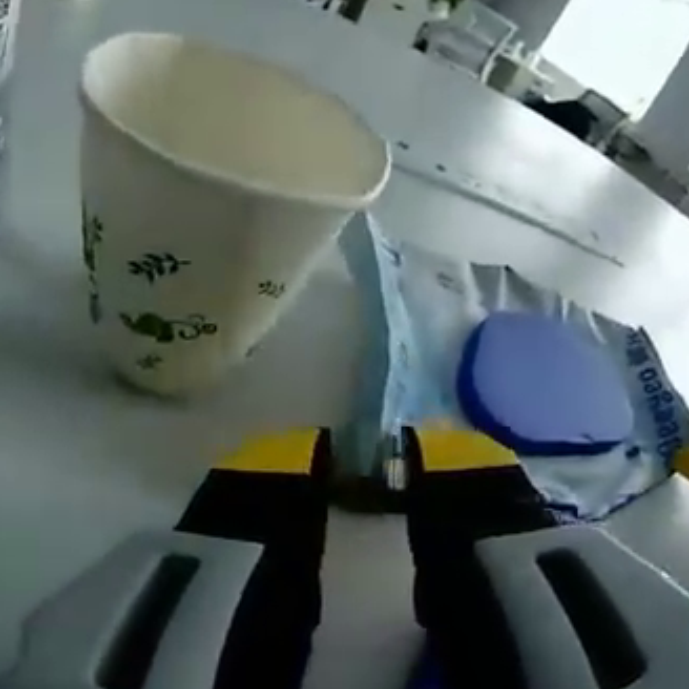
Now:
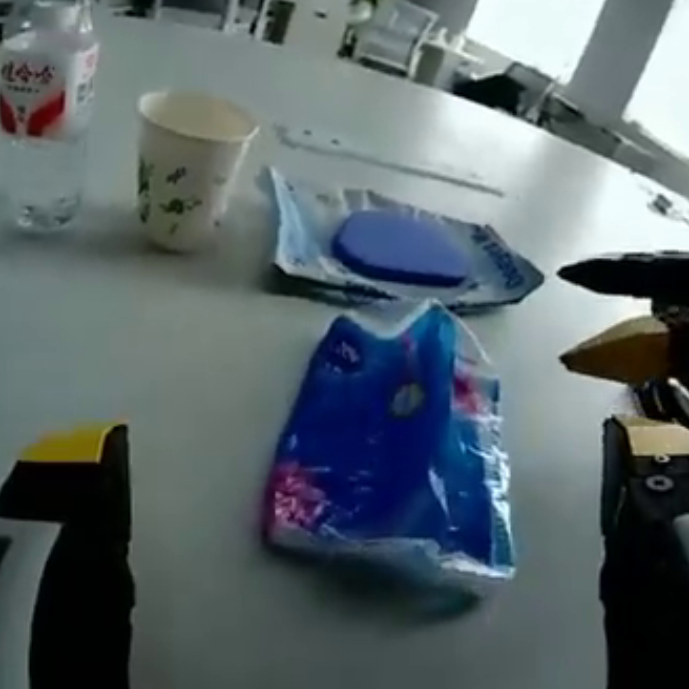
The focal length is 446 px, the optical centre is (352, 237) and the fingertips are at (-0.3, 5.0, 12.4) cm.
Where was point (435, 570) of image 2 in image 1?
out of view
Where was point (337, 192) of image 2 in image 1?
[462, 268]
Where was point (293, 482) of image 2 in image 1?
out of view
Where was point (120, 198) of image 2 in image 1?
[69, 247]
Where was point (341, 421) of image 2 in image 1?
out of view
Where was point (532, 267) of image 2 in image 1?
out of view
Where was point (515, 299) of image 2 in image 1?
[668, 474]
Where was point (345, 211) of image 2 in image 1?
[476, 309]
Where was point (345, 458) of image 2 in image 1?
out of view
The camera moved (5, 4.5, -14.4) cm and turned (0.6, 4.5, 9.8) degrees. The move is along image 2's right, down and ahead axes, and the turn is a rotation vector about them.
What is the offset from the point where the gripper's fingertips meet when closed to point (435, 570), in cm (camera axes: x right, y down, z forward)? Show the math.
Same point in image 1: out of view, so can't triangulate
Depth ~ 12.4 cm
Right of the camera ~ 2.9 cm
Down from the camera ~ 11.8 cm
From the fingertips = (right, down, depth) - fingertips = (2.9, 11.8, 12.4) - (-0.3, 5.0, 12.4) = (3.2, 6.8, 0.0) cm
Between the fingers? no
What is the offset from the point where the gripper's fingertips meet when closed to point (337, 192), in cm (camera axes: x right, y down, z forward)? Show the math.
Same point in image 1: (462, 268)
Lens distortion: small
With the camera's turn undone = (462, 268) rotated by (-0.6, -4.5, -9.8) degrees = (430, 256)
Parallax in x = 430 - 337 = 93 px
Pixels from centre = 430 - 352 = 78 px
Depth = (focal length * move right - pixels from centre * move ahead) / parallax = (446 * 5 - 78 * (-14.4)) / 93 = (2230 - (-1123.2)) / 93 = 3353.2 / 93 = 36.1 cm
Right of the camera = (x - centre x) * depth / focal length = (337 - 352) * 36.1 / 446 = -1.2 cm
Down from the camera = (y - centre y) * depth / focal length = (192 - 237) * 36.1 / 446 = -3.6 cm
From the fingertips = (right, down, depth) - fingertips = (-1.2, -3.6, 36.1) - (-0.3, 5.0, 12.4) = (-0.9, -8.6, 23.7) cm
Between the fingers? no
